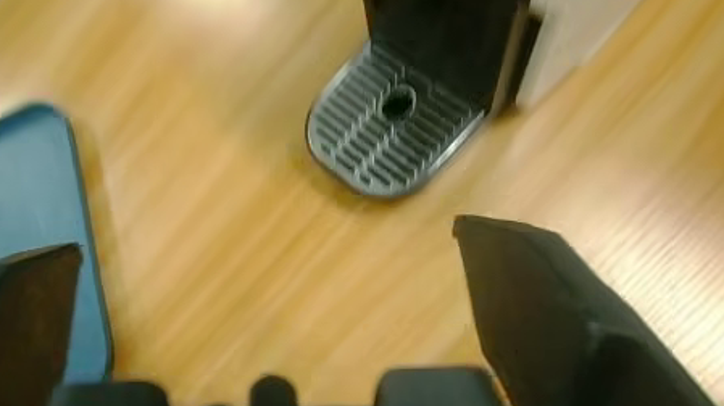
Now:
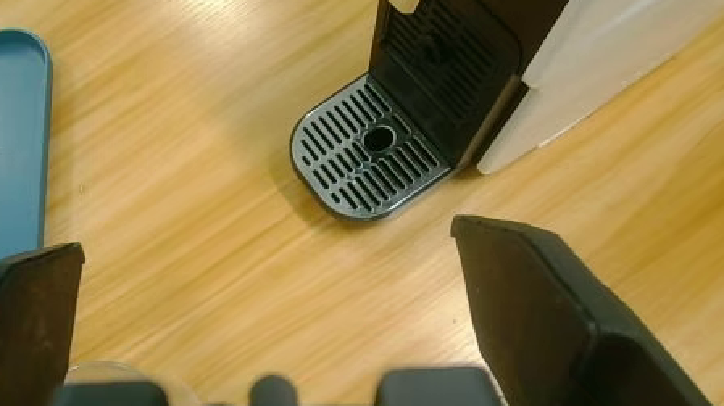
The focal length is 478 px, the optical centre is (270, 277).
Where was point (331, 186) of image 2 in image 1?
[357, 167]
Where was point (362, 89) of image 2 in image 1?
[368, 56]
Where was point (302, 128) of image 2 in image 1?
[314, 115]
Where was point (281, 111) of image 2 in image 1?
[294, 102]
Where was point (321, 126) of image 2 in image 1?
[333, 108]
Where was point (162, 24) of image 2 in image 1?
[160, 52]
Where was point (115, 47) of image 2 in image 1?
[123, 87]
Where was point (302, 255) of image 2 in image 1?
[347, 244]
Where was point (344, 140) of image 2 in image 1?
[360, 116]
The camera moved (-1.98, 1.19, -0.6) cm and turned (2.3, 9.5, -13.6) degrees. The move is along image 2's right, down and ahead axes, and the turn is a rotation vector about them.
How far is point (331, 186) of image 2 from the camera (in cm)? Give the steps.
In image 1: (357, 167)
Lens distortion: small
With the camera's turn undone = (357, 167) rotated by (-2.3, -9.5, 13.6) degrees = (298, 202)
Parallax in x = 298 - 331 = -33 px
Pixels from centre = 298 - 270 = 28 px
Depth = (focal length * move right - pixels from centre * move ahead) / parallax = (478 * (-1.98) - 28 * (-0.6)) / (-33) = (-946.44 - (-16.8)) / (-33) = -929.64 / (-33) = 28.2 cm
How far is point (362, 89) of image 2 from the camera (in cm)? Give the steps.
In image 1: (368, 56)
Lens distortion: small
With the camera's turn undone = (368, 56) rotated by (-2.3, -9.5, 13.6) degrees = (332, 103)
Parallax in x = 332 - 362 = -30 px
Pixels from centre = 332 - 270 = 62 px
Depth = (focal length * move right - pixels from centre * move ahead) / parallax = (478 * (-1.98) - 62 * (-0.6)) / (-30) = (-946.44 - (-37.2)) / (-30) = -909.24 / (-30) = 30.3 cm
